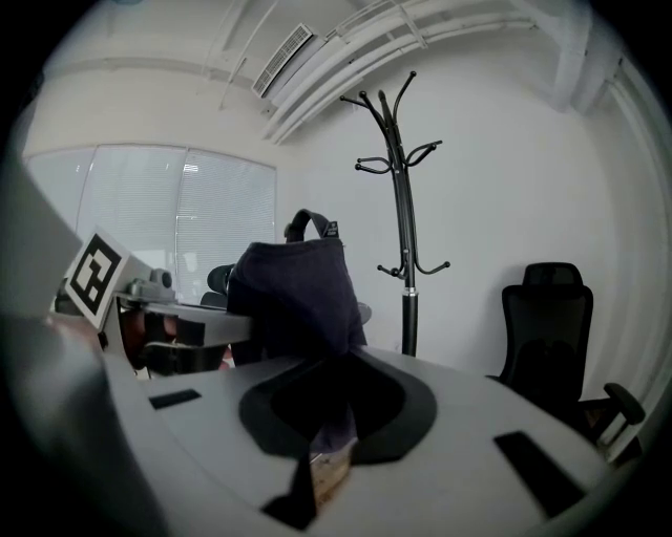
Estimate the distance from the camera to the coat stand located at x=402, y=200. Give it in meters.
Answer: Roughly 0.43 meters from the viewpoint.
Depth-wise, which is further back, the bag located at x=295, y=294 or the surface at x=349, y=160?
Answer: It's the surface at x=349, y=160.
How far is it from the bag located at x=295, y=294 over to the surface at x=349, y=160, in meters?
Answer: ~1.62 meters
The surface at x=449, y=217 to the coat stand located at x=402, y=200, how far, in meters?
Answer: Straight line: 0.66 meters.
How far is the surface at x=449, y=217 from where the picture was taken, in meters?
Answer: I'd estimate 0.85 meters.
How far off is the surface at x=373, y=236 from the surface at x=401, y=325, in meters?
Answer: It comes to 0.74 meters.
I want to know how far the surface at x=228, y=231 is from the camera. Give it in meters.
Answer: About 1.48 meters.
Compute the depth difference, the surface at x=343, y=165 minus the surface at x=401, y=325. Give it in meters.
Answer: It's 0.26 meters deeper.
